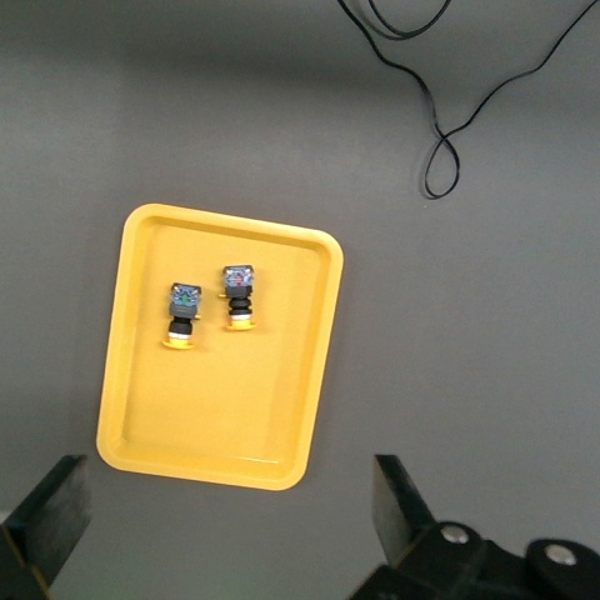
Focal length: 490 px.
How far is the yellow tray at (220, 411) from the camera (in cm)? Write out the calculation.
Real size: about 33.6 cm
Edges: (197, 479), (237, 217)
Apparent size = sqrt((237 - 197)^2 + (479 - 217)^2) = 265 px
Distance = focal length * real size / apparent size = 490 * 33.6 / 265 = 62.1 cm
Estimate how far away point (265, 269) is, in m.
0.615
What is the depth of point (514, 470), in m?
0.660
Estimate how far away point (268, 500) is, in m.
0.651
